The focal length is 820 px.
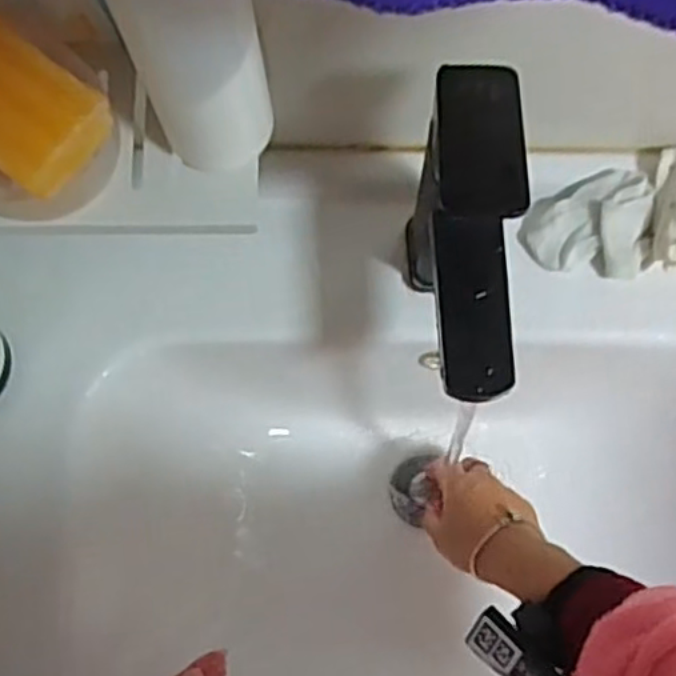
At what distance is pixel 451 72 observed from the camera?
445 millimetres

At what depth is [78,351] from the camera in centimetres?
57.6

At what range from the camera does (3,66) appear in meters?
0.453

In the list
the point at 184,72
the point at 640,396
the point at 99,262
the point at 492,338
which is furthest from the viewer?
the point at 640,396

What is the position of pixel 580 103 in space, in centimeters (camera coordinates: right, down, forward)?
(17.0, -15.8, 60.4)

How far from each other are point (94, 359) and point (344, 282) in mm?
183

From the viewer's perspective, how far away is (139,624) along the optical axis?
538 millimetres

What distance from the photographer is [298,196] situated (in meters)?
0.600

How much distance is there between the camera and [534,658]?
1.470 feet

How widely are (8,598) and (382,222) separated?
1.183 ft

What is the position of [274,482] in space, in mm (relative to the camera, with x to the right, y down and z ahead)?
(-49, 112, 617)

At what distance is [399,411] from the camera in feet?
2.264

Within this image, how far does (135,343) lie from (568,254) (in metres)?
0.310

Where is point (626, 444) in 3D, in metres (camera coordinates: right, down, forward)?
(0.235, 0.089, 0.656)

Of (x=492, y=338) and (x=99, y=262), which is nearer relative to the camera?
(x=492, y=338)

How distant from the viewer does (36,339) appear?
0.574 m

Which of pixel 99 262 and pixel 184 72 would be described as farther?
pixel 99 262

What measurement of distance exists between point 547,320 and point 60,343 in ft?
1.116

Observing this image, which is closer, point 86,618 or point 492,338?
point 492,338

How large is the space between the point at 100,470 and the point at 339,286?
0.211m

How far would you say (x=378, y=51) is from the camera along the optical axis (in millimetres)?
574

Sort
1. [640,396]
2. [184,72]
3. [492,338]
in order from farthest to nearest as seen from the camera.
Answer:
[640,396], [492,338], [184,72]

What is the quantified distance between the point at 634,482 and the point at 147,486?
0.384 metres
